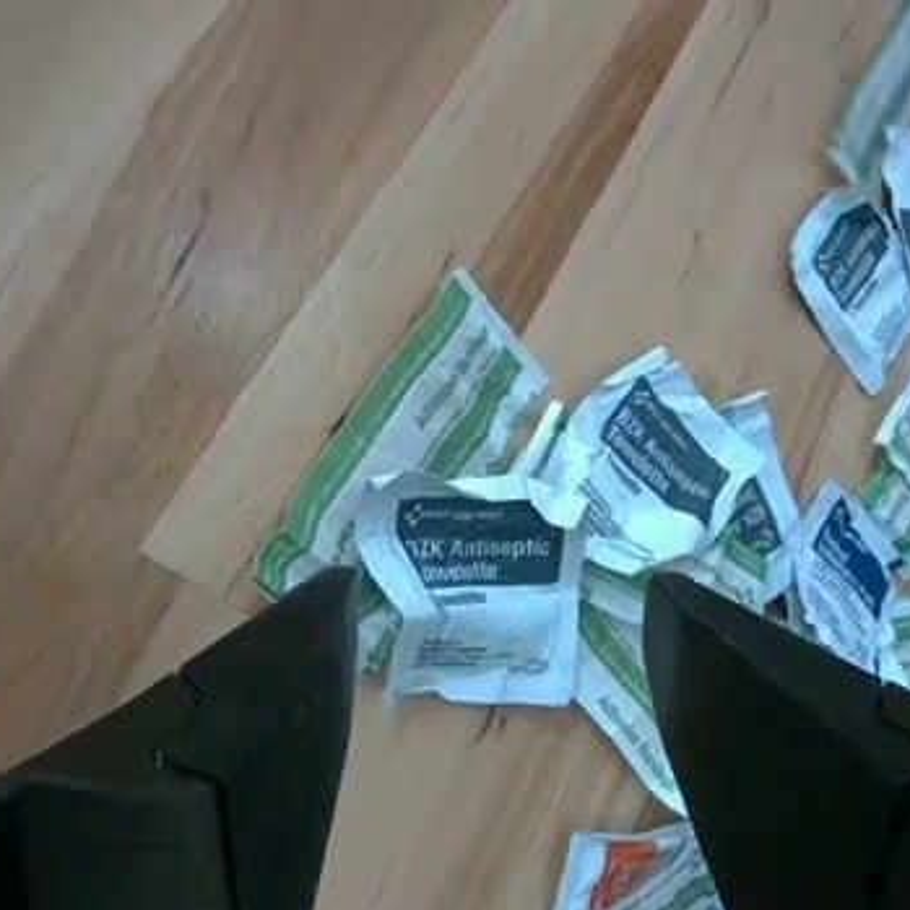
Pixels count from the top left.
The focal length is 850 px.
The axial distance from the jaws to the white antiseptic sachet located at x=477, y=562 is 58 millimeters.
